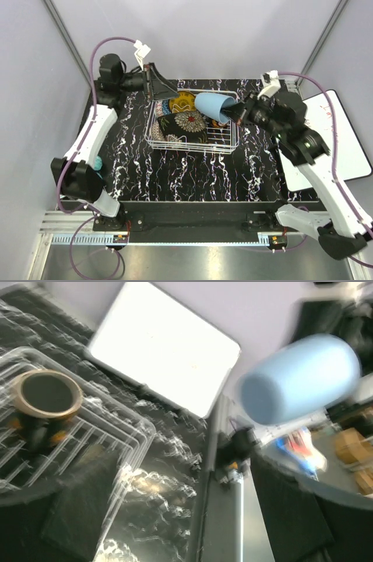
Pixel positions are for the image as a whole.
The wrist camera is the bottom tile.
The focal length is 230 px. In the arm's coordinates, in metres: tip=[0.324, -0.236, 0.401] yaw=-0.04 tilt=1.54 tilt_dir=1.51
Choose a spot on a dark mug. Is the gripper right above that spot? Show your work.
Dark mug: pixel (46, 394)
Where the gripper would land: (76, 546)
Error right in the picture ≈ -0.134 m
Error up in the picture ≈ 0.206 m
Picture right, in the arm's axes = (cos(yaw), sin(yaw)) = (cos(-0.04), sin(-0.04)) = (0.999, -0.040)
Picture up, in the arm's axes = (-sin(yaw), cos(yaw)) = (0.040, 0.999)
Move = error right * picture right + error up * picture up = -0.134 * (0.999, -0.040) + 0.206 * (0.040, 0.999) = (-0.126, 0.211) m
Goal = tip + move = (0.324, -0.236) + (-0.126, 0.211) = (0.198, -0.025) m
Length of the move = sqrt((-0.126)^2 + 0.211^2) = 0.246 m
Lined up (within 0.02 m)? 0.246 >= 0.02, so no
